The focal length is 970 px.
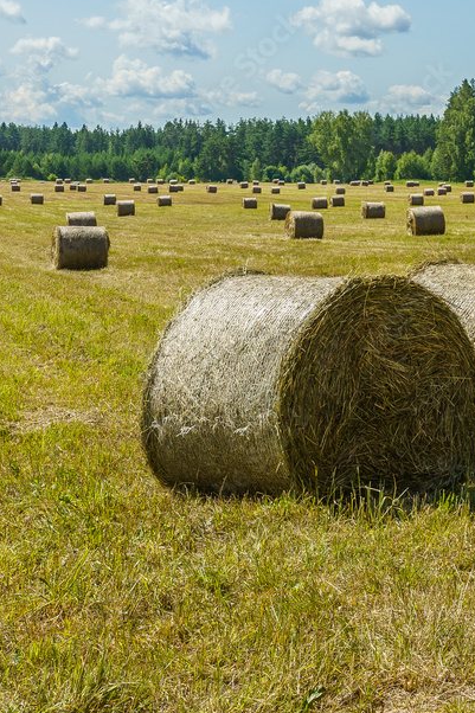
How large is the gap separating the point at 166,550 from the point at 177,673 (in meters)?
1.58

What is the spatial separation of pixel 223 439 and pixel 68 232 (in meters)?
18.2

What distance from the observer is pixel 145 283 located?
21227 mm

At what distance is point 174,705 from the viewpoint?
462cm

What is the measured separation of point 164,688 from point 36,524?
2441mm

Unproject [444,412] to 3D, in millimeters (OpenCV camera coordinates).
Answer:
(1712, 465, 7978)

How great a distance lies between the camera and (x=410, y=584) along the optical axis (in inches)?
227

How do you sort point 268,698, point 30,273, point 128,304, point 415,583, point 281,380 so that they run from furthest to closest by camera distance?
point 30,273 > point 128,304 > point 281,380 > point 415,583 > point 268,698

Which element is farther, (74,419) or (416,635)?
(74,419)

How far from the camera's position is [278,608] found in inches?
215

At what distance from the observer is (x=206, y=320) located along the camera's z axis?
8267 mm

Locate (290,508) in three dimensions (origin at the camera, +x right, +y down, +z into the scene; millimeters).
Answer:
(393, 1115, 7169)

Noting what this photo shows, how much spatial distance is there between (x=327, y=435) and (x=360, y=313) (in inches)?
38.8

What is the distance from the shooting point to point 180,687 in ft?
15.6

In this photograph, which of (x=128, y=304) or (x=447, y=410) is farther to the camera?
(x=128, y=304)

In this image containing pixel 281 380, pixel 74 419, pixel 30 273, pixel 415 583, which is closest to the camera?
pixel 415 583

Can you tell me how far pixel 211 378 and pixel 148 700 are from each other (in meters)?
3.44

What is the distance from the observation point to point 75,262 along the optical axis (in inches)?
982

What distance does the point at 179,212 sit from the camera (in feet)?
169

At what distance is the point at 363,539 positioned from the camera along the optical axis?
650 cm

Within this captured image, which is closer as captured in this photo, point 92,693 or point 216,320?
point 92,693

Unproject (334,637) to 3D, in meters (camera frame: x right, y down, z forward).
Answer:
(0.51, 1.47, 5.13)

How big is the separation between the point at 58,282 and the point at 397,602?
56.2 feet
